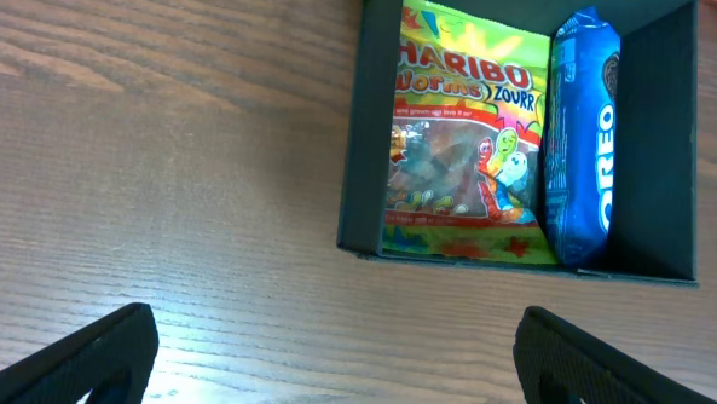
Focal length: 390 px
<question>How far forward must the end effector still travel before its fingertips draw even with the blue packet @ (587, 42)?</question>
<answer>21.3 centimetres</answer>
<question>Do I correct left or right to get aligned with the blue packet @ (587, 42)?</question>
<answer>right</answer>
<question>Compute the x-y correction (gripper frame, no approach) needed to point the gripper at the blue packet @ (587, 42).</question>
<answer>right by 17.5 centimetres, then up by 4.3 centimetres</answer>
